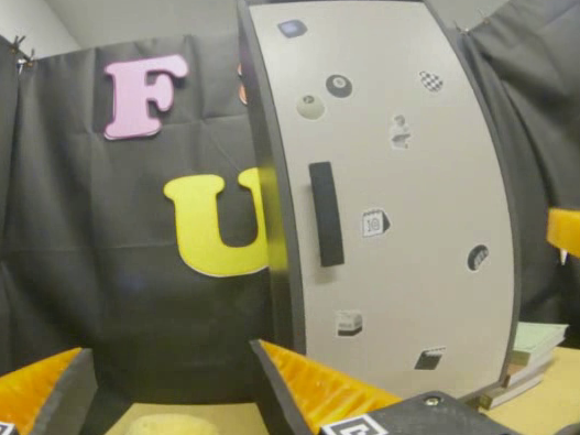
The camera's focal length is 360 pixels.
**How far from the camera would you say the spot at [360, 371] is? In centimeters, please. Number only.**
51.4

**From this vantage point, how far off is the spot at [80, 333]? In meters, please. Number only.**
0.868

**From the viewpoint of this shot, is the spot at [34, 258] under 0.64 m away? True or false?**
false

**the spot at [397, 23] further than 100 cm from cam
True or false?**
false

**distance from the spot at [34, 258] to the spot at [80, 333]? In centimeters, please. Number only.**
30.1

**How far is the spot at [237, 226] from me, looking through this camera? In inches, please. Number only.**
39.5

